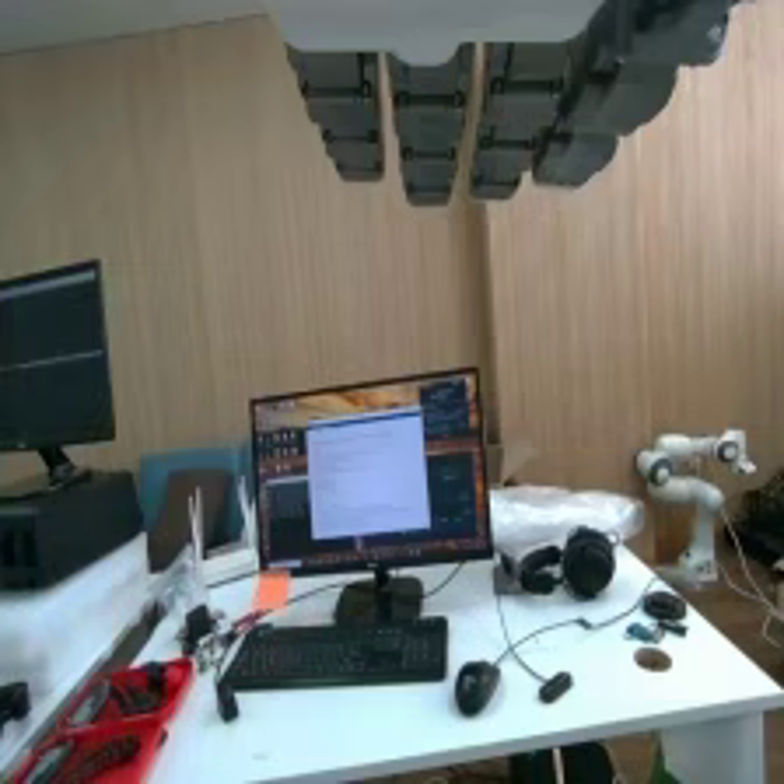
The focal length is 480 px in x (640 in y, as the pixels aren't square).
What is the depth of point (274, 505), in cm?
112.3
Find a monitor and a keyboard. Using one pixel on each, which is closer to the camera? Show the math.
Monitor: at (369, 474), depth: about 109.3 cm
Keyboard: at (337, 652), depth: about 94.8 cm
Comparison: 94.8 < 109.3
Closer to the camera: keyboard
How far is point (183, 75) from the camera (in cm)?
229.8
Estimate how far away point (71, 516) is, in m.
1.078
